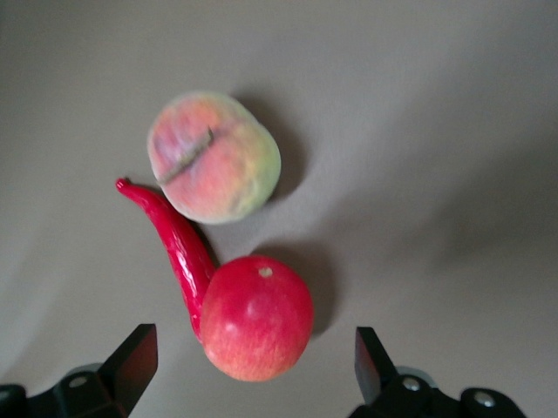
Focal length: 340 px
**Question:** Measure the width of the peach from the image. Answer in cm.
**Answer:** 8 centimeters

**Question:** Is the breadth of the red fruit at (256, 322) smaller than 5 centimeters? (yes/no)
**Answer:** no

